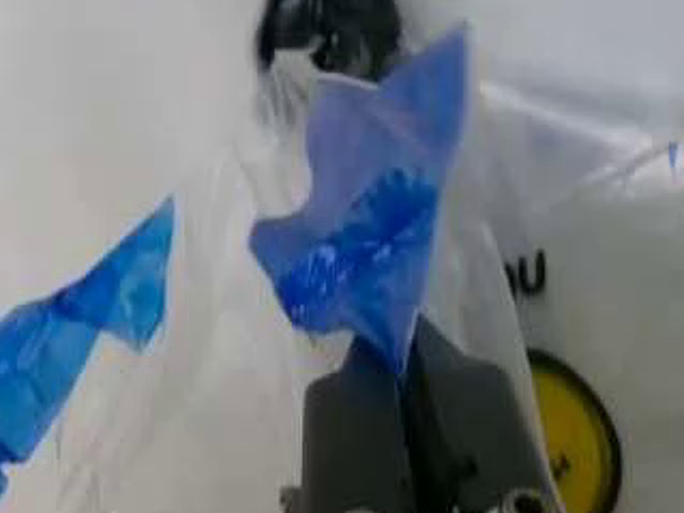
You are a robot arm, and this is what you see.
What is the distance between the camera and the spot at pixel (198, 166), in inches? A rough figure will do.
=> 20
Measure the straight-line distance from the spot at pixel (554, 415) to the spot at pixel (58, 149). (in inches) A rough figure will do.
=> 17
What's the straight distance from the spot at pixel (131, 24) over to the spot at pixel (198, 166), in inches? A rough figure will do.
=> 3
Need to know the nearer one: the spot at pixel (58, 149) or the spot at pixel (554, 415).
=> spot at pixel (554, 415)
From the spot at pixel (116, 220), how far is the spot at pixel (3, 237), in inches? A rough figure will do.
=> 6
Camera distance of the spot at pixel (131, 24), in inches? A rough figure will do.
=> 20
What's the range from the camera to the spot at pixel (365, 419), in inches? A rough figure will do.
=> 4
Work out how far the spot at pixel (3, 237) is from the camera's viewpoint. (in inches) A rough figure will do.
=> 25
